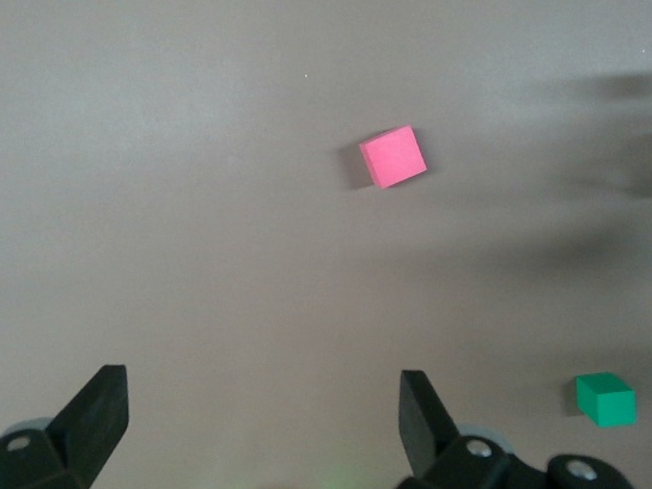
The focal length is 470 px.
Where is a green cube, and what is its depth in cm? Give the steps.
Position in the image: (604, 397)
Opposite edges: (604, 373), (607, 426)
Size in the image = √((607 - 604)² + (426 - 373)²) = 53 px
Physical size ≈ 7.2 cm
Distance = focal length · physical size / size in the image = 470 · 7.2 / 53 = 63.8 cm
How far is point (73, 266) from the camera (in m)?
0.66
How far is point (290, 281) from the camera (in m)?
0.66
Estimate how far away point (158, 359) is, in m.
0.68
